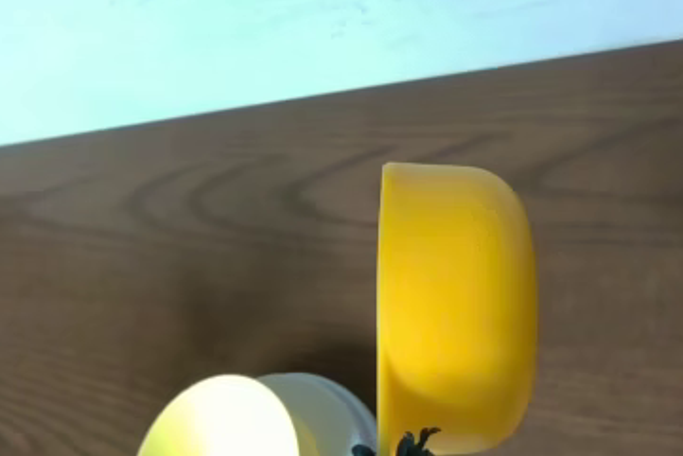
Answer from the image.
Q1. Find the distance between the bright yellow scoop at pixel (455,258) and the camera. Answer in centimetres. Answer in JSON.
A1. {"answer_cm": 11.0}

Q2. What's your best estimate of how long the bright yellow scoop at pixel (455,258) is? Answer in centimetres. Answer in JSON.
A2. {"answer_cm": 5.5}

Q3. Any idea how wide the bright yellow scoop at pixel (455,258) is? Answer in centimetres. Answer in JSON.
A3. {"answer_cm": 2.9}

